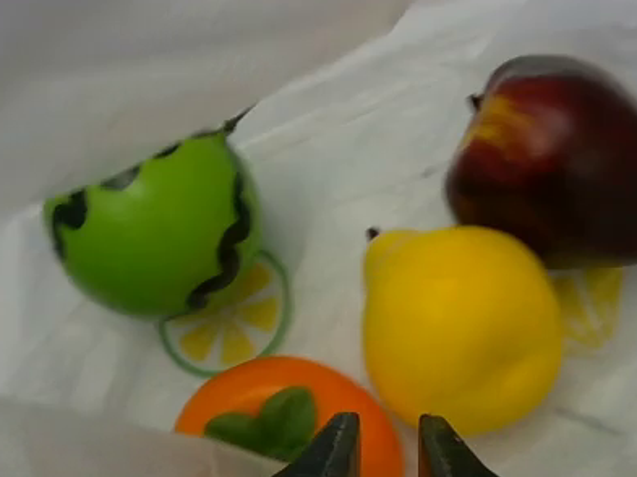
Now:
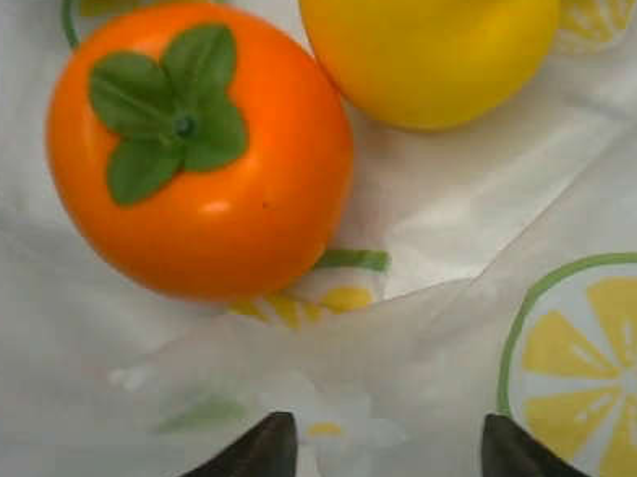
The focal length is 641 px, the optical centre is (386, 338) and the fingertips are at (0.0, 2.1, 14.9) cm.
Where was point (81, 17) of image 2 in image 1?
[174, 326]
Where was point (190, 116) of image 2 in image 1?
[281, 453]
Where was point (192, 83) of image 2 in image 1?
[283, 430]
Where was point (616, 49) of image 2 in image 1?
[605, 356]
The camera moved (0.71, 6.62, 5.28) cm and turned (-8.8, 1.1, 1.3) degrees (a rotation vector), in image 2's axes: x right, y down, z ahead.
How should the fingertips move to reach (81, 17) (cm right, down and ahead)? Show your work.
Same point in image 1: (174, 326)
Lens distortion: small
Without the rotation = (174, 326) rotated by (8.8, -1.1, -1.3) degrees = (156, 231)
Parallax in y = 231 - 17 = 214 px
Pixels from centre = 231 - 338 = -107 px
Depth = (focal length * move down - pixels from centre * move ahead) / parallax = (641 * 6.62 - (-107) * 5.28) / 214 = (4243.42 - (-564.96)) / 214 = 4808.38 / 214 = 22.5 cm
Right of the camera: about -10.8 cm
Down from the camera: about -11.5 cm
Offset = (right, down, depth) - fingertips = (-10.8, -11.5, 22.5) - (0.0, 2.1, 14.9) = (-10.8, -13.6, 7.6) cm
Is that point where the fingertips would close? no
